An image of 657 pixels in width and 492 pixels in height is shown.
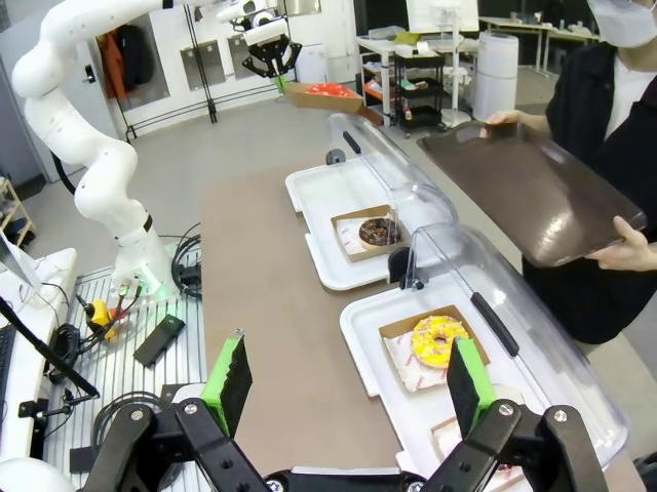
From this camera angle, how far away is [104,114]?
11.118ft

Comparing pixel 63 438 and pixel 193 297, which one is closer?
pixel 63 438

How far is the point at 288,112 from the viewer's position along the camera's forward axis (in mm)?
3750

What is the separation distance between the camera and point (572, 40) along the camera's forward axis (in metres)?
4.428

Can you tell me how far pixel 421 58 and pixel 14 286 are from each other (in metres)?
3.077

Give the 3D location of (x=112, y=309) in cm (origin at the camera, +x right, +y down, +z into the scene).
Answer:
(-59.6, 15.0, 87.4)

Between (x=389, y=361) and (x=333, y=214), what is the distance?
39.9 centimetres

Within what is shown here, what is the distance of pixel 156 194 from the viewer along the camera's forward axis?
2794 millimetres

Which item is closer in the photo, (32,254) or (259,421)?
(259,421)

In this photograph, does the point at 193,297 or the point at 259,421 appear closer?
the point at 259,421

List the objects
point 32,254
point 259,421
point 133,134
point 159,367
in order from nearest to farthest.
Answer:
point 259,421
point 159,367
point 32,254
point 133,134

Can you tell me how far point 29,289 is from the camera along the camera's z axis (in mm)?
915

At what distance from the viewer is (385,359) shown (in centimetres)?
58.2

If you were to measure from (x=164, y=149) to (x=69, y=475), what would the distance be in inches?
138.49

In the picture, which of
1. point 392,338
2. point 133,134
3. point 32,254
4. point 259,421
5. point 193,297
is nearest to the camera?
point 259,421

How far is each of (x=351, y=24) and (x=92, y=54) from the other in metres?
2.982

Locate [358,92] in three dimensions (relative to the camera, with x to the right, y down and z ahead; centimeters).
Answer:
(26.6, -170.3, 369.5)

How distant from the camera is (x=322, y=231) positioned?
819mm

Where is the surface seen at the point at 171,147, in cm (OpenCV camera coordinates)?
(-167.0, -109.8, 349.6)

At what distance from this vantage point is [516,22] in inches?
157.23

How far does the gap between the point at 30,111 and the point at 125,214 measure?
14.05 inches

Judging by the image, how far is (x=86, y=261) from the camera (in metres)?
2.281

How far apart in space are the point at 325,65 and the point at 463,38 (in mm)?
1600
